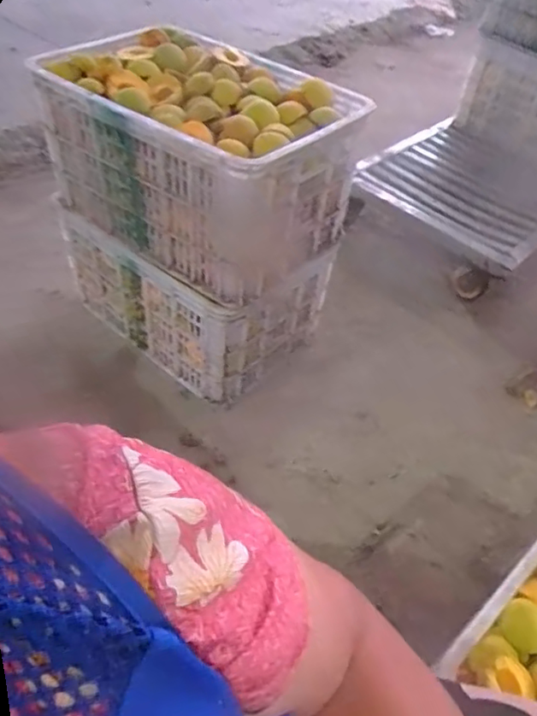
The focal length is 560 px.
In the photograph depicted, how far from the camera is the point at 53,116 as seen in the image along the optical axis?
0.952 m

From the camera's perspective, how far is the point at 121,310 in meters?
1.188

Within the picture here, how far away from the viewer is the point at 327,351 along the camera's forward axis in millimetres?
1320

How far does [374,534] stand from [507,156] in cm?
122.1

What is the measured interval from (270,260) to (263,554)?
0.734 meters

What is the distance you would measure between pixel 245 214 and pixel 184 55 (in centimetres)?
39.5

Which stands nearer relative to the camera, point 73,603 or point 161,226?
point 73,603

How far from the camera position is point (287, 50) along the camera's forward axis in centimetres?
226.3

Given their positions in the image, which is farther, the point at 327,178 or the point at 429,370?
the point at 429,370

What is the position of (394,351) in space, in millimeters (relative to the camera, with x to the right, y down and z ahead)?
(304, -15, 1352)

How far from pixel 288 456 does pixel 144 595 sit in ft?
2.971

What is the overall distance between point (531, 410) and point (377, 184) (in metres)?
0.683

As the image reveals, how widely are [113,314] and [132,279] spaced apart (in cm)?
13.1

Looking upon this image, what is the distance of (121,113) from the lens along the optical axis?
863 mm

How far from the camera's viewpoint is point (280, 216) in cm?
89.7

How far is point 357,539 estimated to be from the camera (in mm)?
991

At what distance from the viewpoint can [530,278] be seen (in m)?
1.366

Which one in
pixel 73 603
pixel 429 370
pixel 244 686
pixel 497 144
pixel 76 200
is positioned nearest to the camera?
pixel 73 603

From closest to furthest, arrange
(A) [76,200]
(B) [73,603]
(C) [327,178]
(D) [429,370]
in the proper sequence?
(B) [73,603] → (C) [327,178] → (A) [76,200] → (D) [429,370]

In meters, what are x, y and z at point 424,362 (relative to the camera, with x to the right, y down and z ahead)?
(0.370, 0.011, 1.331)

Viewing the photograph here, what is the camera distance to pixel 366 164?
1.553m

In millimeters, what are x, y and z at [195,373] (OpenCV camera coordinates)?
(-146, 32, 1123)

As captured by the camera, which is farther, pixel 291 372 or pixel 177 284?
pixel 291 372
